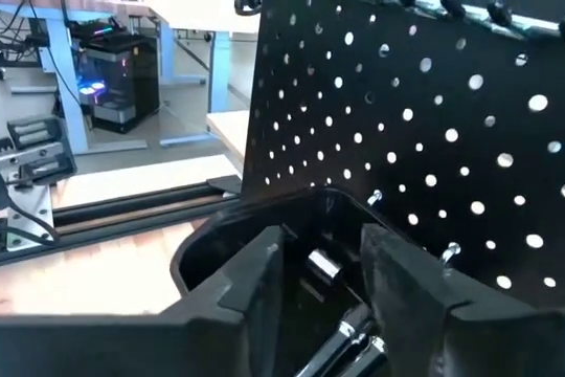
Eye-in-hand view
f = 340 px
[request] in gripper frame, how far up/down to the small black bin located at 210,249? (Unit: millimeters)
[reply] 32 millimeters down.
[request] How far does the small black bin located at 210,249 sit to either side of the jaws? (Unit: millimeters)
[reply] 48 millimeters to the left.
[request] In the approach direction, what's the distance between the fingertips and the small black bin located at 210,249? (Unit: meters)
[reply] 0.051 meters.
